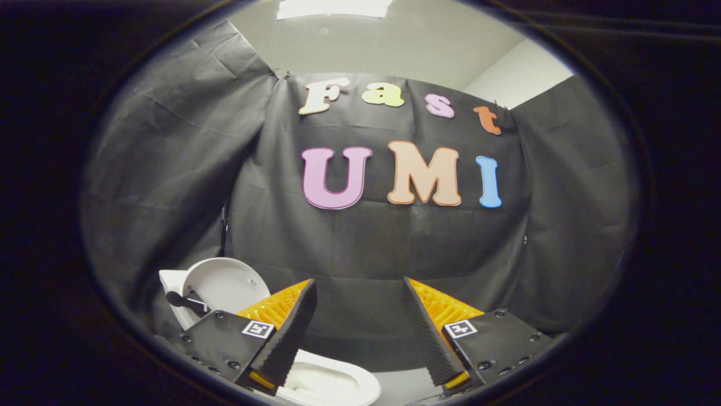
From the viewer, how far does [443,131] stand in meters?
0.793

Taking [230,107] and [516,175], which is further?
[516,175]

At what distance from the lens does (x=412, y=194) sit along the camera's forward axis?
28.40 inches

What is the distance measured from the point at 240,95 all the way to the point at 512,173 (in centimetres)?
154.1

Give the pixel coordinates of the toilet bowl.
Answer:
(332, 383)

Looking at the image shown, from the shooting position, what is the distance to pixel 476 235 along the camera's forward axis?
2.346 ft

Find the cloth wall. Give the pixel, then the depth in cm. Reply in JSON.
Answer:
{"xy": [366, 248], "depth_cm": 70.0}

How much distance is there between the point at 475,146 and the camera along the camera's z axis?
789mm

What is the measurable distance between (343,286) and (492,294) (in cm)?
73.1

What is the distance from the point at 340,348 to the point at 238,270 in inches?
23.45

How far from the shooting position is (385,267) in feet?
2.261

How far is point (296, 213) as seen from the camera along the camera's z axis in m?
0.717

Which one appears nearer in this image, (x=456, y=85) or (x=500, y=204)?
(x=500, y=204)

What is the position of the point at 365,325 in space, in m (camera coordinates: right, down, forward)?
(0.004, 0.551, 0.629)

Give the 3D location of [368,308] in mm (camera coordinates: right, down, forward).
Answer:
(15, 451, 647)

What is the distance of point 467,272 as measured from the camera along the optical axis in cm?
69.6

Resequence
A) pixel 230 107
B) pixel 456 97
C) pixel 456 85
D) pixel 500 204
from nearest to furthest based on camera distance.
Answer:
pixel 230 107, pixel 500 204, pixel 456 97, pixel 456 85

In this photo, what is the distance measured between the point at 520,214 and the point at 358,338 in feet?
3.545

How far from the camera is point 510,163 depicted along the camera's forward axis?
791mm
